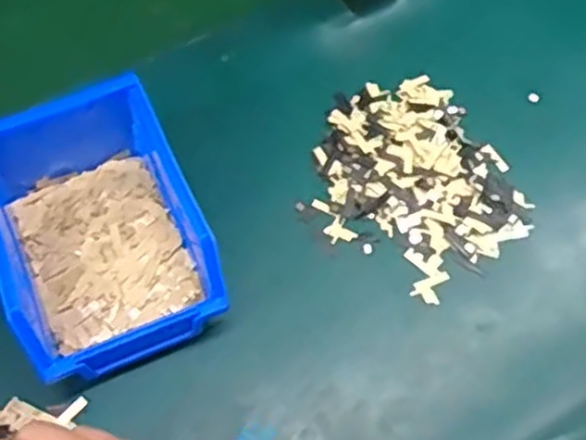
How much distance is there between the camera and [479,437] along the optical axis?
1.310ft

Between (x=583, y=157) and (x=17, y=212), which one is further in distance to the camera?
(x=583, y=157)

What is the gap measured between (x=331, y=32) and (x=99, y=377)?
29.1 cm

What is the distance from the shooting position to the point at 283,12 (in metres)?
0.531

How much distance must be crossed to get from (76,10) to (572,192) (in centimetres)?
40.7

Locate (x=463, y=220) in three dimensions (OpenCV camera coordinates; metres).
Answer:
(0.106, 0.001, 0.459)

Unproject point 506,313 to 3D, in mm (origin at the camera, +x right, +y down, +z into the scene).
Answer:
(128, 56, 440)

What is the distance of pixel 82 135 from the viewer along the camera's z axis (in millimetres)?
426

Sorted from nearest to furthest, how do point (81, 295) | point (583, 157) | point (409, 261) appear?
point (81, 295) → point (409, 261) → point (583, 157)

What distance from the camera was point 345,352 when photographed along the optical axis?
42.3cm

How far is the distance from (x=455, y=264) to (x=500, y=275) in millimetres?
28

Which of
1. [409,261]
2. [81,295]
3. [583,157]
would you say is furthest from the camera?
[583,157]

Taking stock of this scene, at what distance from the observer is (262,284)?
17.03 inches

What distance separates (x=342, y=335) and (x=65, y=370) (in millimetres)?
160

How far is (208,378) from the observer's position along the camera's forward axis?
1.337 ft

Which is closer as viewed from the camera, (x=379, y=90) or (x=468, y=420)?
(x=468, y=420)

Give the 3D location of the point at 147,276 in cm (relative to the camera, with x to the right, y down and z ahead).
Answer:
(-8.2, 3.2, 40.1)

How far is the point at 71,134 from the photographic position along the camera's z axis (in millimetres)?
421

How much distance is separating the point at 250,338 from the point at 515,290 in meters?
0.165

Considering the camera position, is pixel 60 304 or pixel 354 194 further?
pixel 354 194

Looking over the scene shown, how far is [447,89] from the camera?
51.0 centimetres

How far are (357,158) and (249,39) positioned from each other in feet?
0.417

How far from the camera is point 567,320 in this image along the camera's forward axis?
44.3 cm
